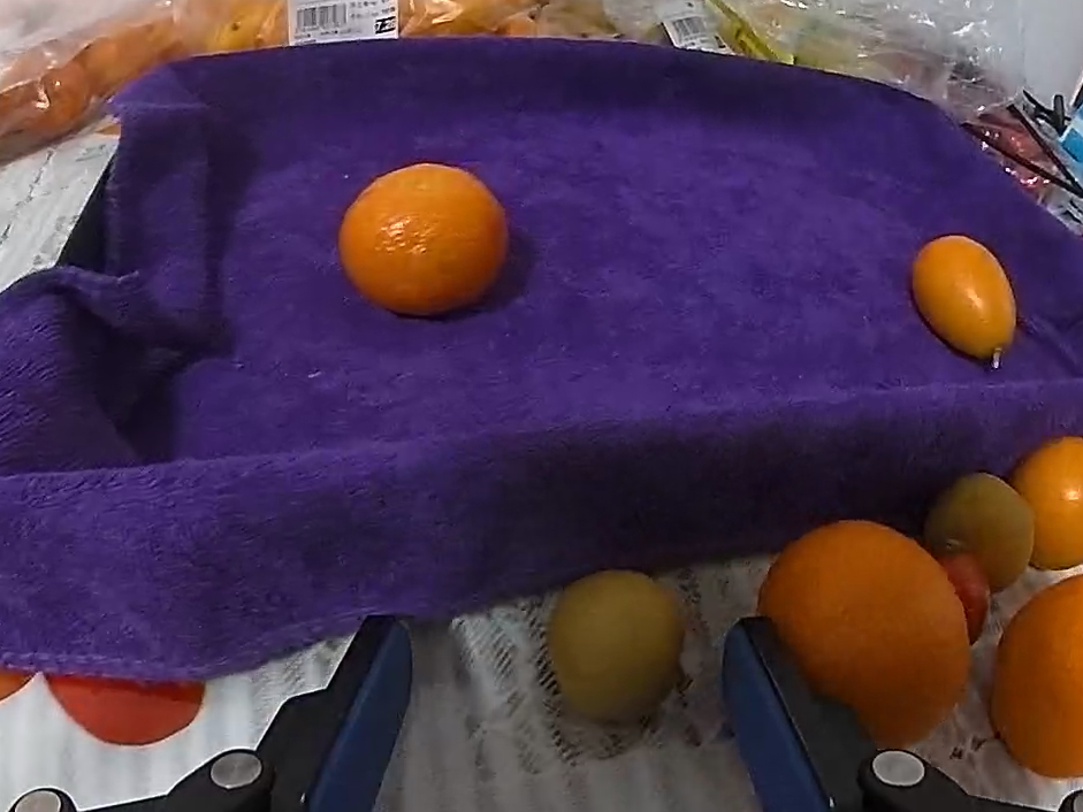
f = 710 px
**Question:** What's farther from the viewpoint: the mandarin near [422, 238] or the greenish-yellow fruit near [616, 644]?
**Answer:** the mandarin

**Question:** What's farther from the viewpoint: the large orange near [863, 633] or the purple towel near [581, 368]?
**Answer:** the purple towel

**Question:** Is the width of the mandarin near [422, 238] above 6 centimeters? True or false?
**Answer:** false

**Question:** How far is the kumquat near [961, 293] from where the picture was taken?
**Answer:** I'd say 18.7 centimeters.

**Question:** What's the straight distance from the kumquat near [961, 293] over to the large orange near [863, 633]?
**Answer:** Looks like 13.8 centimeters.

